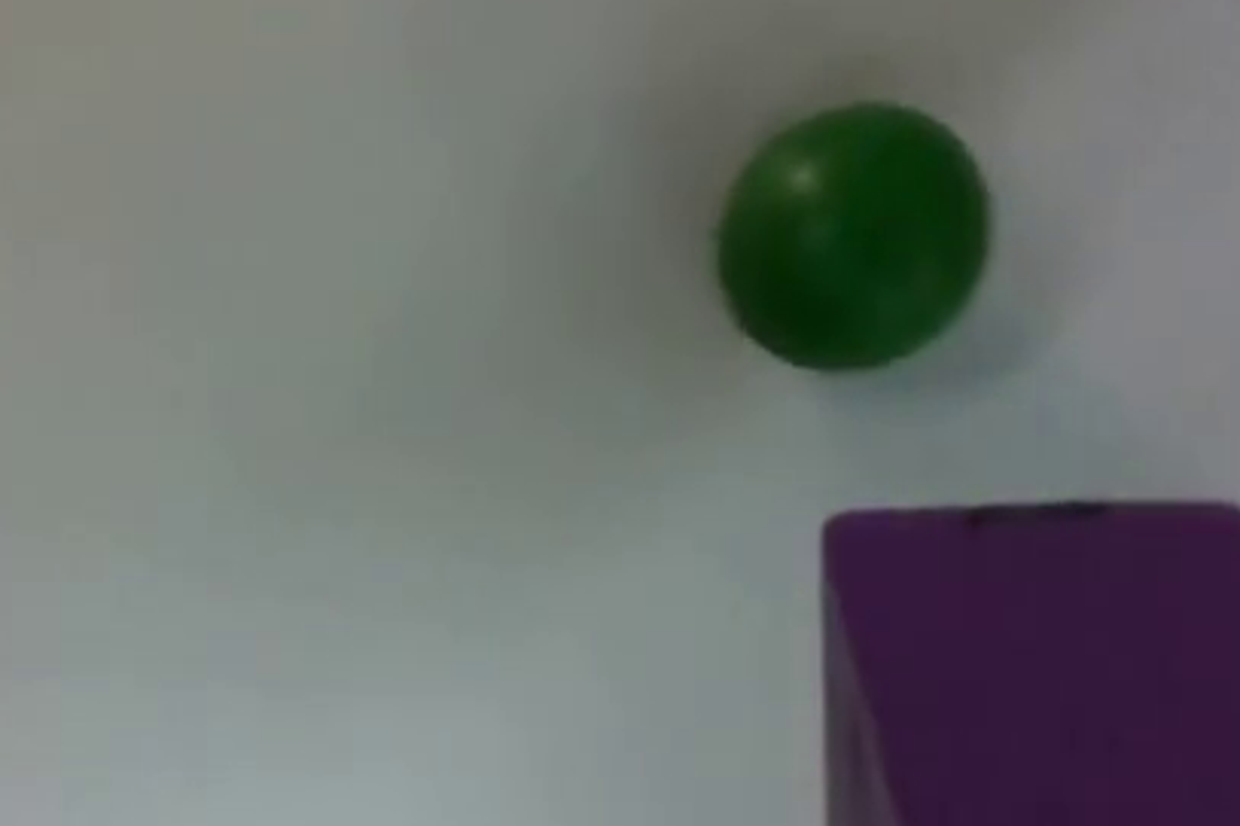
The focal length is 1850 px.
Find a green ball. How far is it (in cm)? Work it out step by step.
Pixel: (857, 230)
Edges: (717, 236), (988, 236)
Apparent span = 988 − 717 = 271 px
Real span ≈ 4.3 cm
Distance = focal length × real span ÷ apparent span = 1850 × 4.3 ÷ 271 = 29.4 cm
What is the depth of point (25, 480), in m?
0.340
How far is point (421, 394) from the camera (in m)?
0.339
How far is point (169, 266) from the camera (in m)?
0.338
